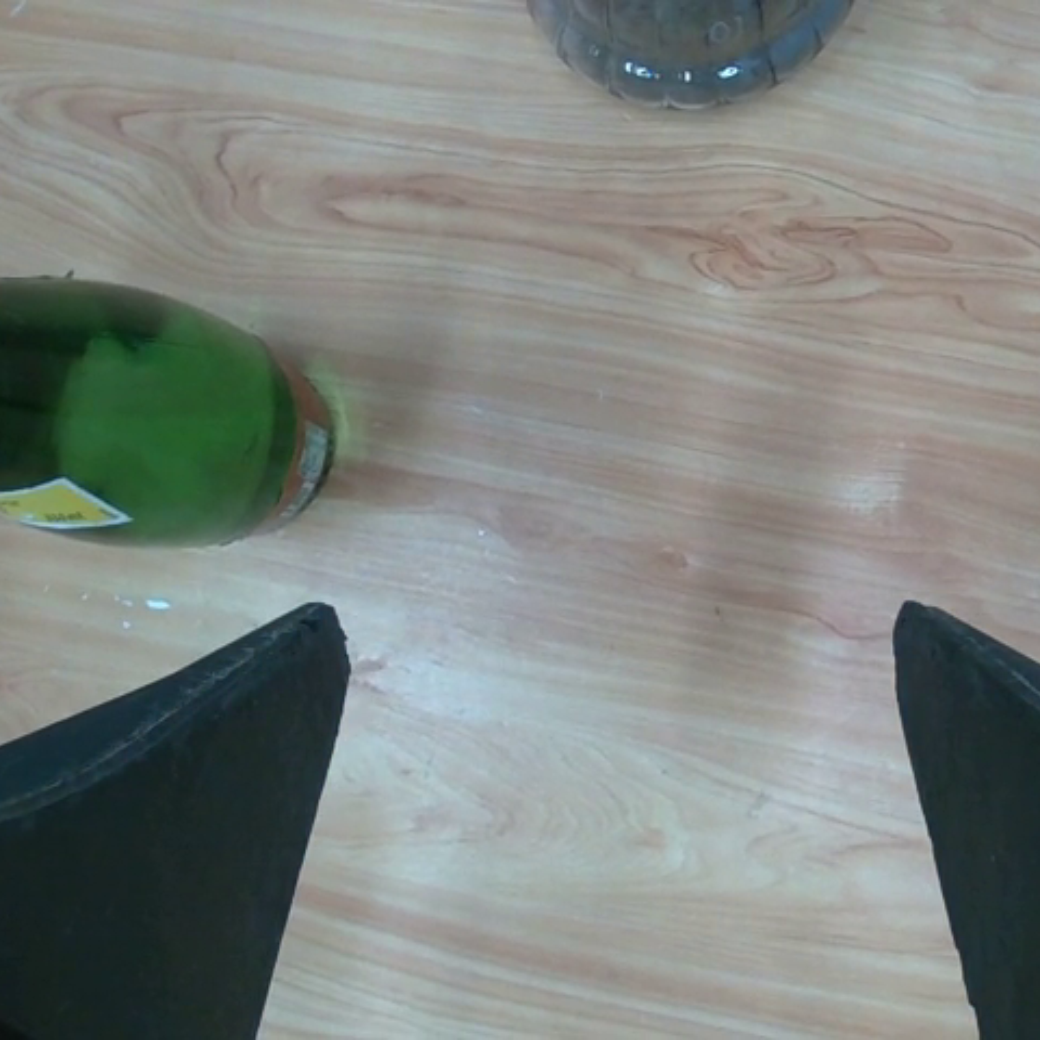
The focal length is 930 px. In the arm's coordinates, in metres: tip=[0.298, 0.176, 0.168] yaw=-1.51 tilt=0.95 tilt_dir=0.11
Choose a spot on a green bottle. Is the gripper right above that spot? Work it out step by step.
Green bottle: at (72, 399)
Spot straight below the gripper: (647, 601)
Offset right in the picture ≈ -0.112 m
Offset up in the picture ≈ 0.046 m
Picture right, in the arm's axes = (cos(yaw), sin(yaw)) = (cos(-1.51), sin(-1.51)) = (0.061, -0.998)
Picture up, in the arm's axes = (-sin(yaw), cos(yaw)) = (0.998, 0.061)
Move = offset right × picture right + offset up × picture up = -0.112 × (0.061, -0.998) + 0.046 × (0.998, 0.061) = (0.039, 0.115) m
New position = tip + move = (0.298, 0.176) + (0.039, 0.115) = (0.337, 0.291) m
Distance to move = √(0.039² + 0.115²) = 0.121 m
Lined up (within 0.02 m)? 0.121 ≥ 0.02, so no
